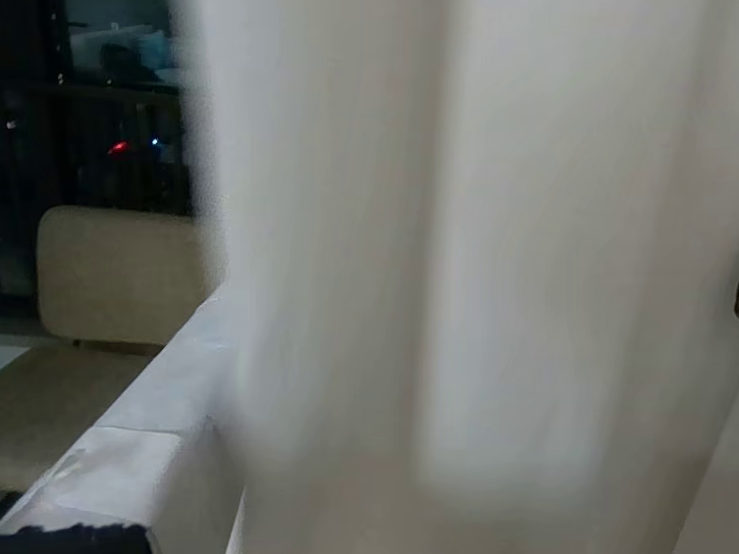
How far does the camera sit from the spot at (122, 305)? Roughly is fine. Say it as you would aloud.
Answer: one hundred ninety-four centimetres
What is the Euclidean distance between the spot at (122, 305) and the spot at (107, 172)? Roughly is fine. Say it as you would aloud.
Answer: forty-five centimetres
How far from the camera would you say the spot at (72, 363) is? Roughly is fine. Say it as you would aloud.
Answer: one hundred ninety centimetres
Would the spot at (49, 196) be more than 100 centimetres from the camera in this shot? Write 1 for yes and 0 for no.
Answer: 1
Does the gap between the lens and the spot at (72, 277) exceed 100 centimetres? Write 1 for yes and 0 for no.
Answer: 1
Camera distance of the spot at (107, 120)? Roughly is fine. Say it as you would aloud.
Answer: two hundred four centimetres
